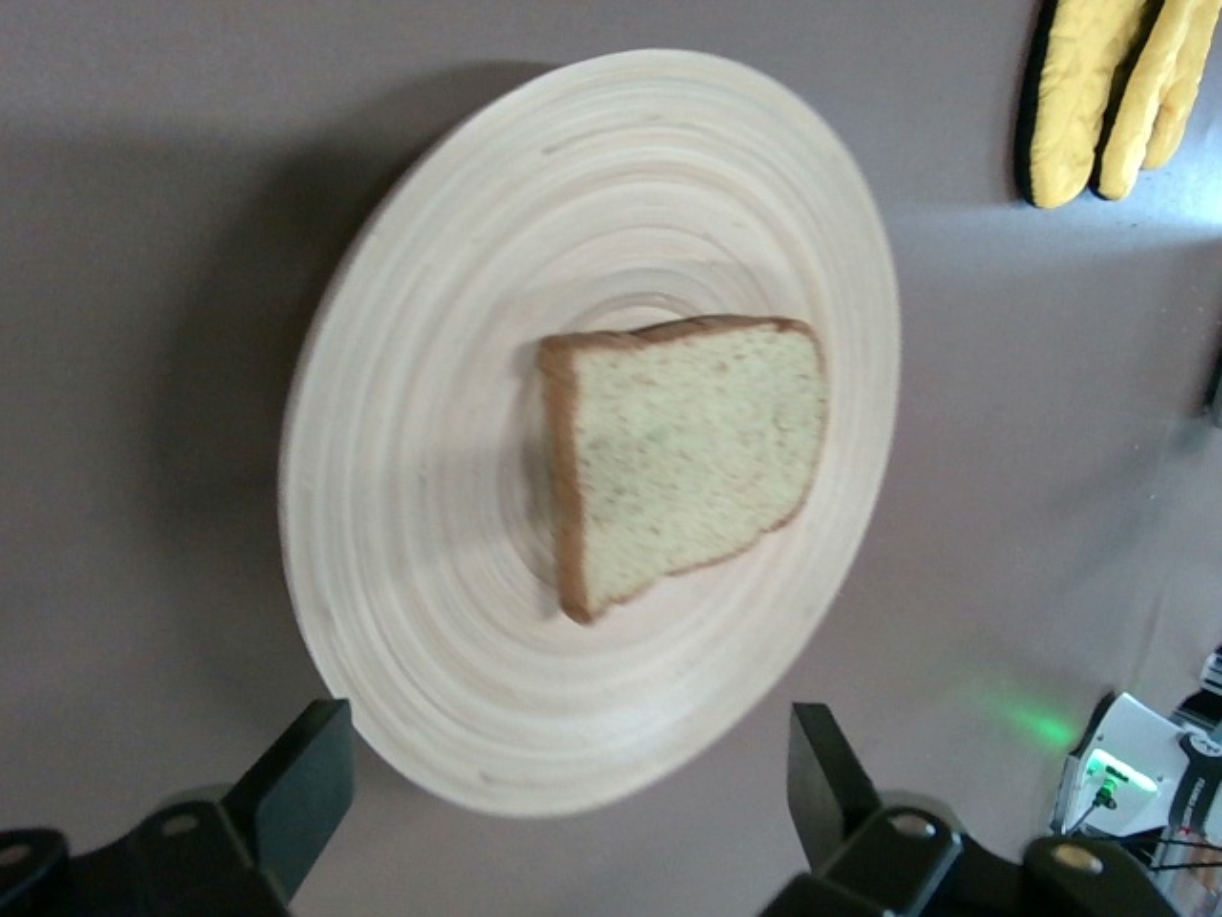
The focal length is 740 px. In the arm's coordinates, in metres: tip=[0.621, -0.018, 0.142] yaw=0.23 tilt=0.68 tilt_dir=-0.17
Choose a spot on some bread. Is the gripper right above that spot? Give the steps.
Bread: pixel (684, 425)
Going straight down, the gripper lands at: (386, 568)
Gap right in the picture ≈ 0.131 m
Gap up in the picture ≈ 0.026 m
Picture right, in the arm's axes = (cos(yaw), sin(yaw)) = (cos(0.23), sin(0.23)) = (0.974, 0.228)
Picture up, in the arm's axes = (-sin(yaw), cos(yaw)) = (-0.228, 0.974)
Move = gap right × picture right + gap up × picture up = 0.131 × (0.974, 0.228) + 0.026 × (-0.228, 0.974) = (0.122, 0.055) m
New position = tip + move = (0.621, -0.018) + (0.122, 0.055) = (0.743, 0.037) m
Distance to move = √(0.122² + 0.055²) = 0.134 m
Lined up (within 0.02 m)? 0.134 ≥ 0.02, so no
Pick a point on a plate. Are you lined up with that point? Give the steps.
Plate: pixel (638, 190)
Going straight down, the gripper lands at: (386, 568)
Gap right in the picture ≈ 0.113 m
Gap up in the picture ≈ 0.119 m
Picture right, in the arm's axes = (cos(yaw), sin(yaw)) = (cos(0.23), sin(0.23)) = (0.974, 0.228)
Picture up, in the arm's axes = (-sin(yaw), cos(yaw)) = (-0.228, 0.974)
Move = gap right × picture right + gap up × picture up = 0.113 × (0.974, 0.228) + 0.119 × (-0.228, 0.974) = (0.083, 0.142) m
New position = tip + move = (0.621, -0.018) + (0.083, 0.142) = (0.704, 0.124) m
Distance to move = √(0.083² + 0.142²) = 0.164 m
Lined up (within 0.02 m)? 0.164 ≥ 0.02, so no
